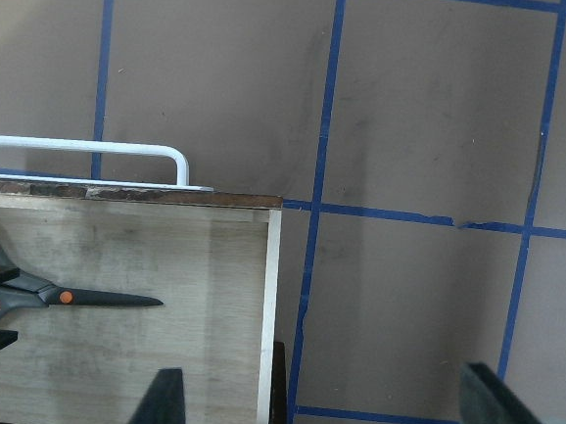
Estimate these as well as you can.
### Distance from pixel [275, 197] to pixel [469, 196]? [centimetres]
27.1 cm

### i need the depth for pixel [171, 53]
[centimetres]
47.9 cm

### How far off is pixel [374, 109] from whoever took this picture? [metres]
0.486 m

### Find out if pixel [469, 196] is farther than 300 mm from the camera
Yes

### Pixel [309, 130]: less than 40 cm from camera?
No

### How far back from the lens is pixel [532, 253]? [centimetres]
50.4 cm

